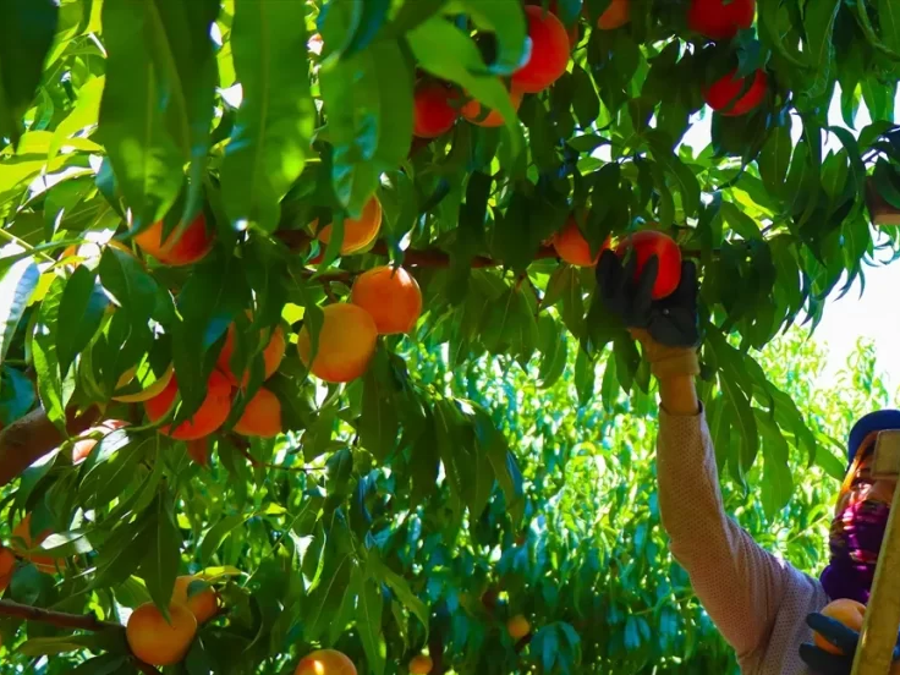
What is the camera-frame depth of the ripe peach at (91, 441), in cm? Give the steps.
Opposite edges: (72, 462), (121, 420)
Real size across the line of sight ≈ 9.2 cm
Apparent size = √((121 - 72)² + (462 - 420)²) = 65 px
Focal length ≈ 1340 px
Distance from the camera = focal length × real size / apparent size = 1340 × 9.2 / 65 = 189.7 cm
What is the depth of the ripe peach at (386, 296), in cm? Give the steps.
Opposite edges: (351, 300), (422, 300)
Real size across the line of sight ≈ 9.0 cm
Apparent size = 422 - 351 = 71 px
Distance from the camera = focal length × real size / apparent size = 1340 × 9.0 / 71 = 169.9 cm
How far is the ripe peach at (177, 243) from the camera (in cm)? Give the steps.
Opposite edges: (139, 248), (212, 235)
Real size across the line of sight ≈ 7.6 cm
Apparent size = √((212 - 139)² + (248 - 235)²) = 74 px
Distance from the camera = focal length × real size / apparent size = 1340 × 7.6 / 74 = 137.6 cm
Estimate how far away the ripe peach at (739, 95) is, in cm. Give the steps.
Opposite edges: (711, 108), (766, 73)
Real size across the line of sight ≈ 7.9 cm
Apparent size = √((766 - 711)² + (108 - 73)²) = 65 px
Distance from the camera = focal length × real size / apparent size = 1340 × 7.9 / 65 = 162.9 cm
